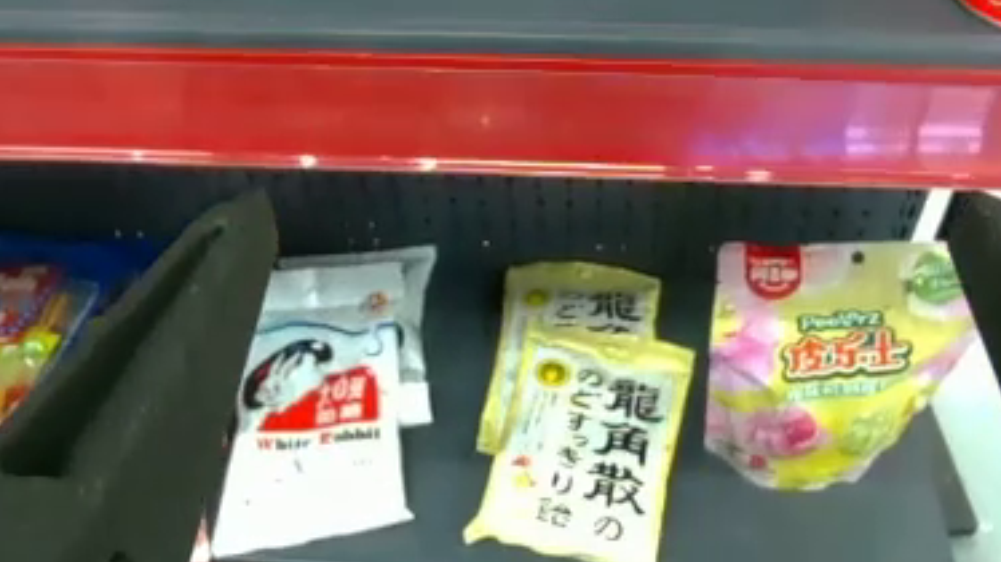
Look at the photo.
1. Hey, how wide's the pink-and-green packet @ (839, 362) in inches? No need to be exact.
6 in
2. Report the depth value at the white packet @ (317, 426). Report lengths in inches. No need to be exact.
25 in
